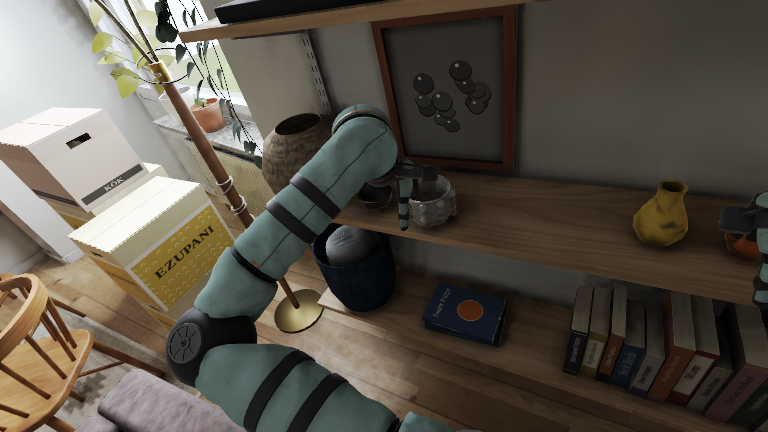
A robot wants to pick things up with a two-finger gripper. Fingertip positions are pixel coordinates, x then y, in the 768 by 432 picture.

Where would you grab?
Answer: [[638, 202], [696, 200]]

